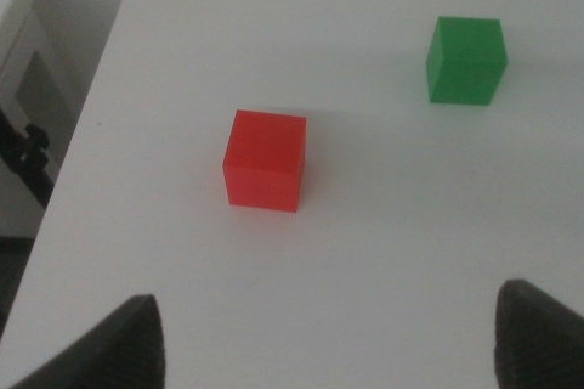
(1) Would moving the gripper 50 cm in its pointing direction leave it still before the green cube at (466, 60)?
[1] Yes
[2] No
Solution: 2
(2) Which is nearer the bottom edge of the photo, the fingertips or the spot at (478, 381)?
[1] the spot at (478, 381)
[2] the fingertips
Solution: 1
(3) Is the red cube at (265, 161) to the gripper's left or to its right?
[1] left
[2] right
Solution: 1
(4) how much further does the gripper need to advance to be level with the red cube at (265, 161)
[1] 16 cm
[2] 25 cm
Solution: 2
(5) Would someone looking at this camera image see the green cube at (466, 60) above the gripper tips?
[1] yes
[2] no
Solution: 1
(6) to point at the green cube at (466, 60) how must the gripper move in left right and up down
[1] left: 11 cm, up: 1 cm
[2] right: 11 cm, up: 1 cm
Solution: 2
